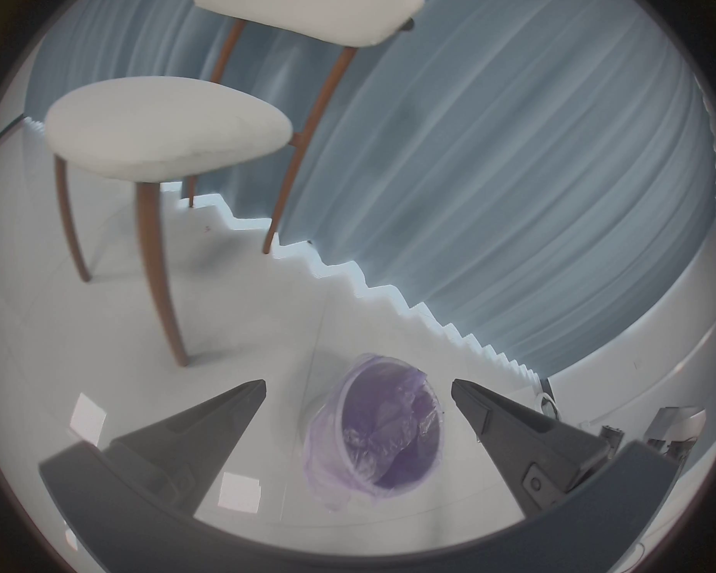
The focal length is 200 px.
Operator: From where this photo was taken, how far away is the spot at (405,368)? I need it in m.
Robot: 0.355 metres.
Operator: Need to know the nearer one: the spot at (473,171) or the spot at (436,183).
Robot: The spot at (473,171).
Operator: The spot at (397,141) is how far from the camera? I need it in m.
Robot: 0.436 metres.
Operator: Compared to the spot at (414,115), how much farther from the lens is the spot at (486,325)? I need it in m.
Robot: 0.598 metres.
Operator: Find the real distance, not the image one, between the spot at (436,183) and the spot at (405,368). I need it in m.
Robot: 0.524 metres.
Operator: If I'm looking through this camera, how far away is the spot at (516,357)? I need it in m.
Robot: 1.142 metres.
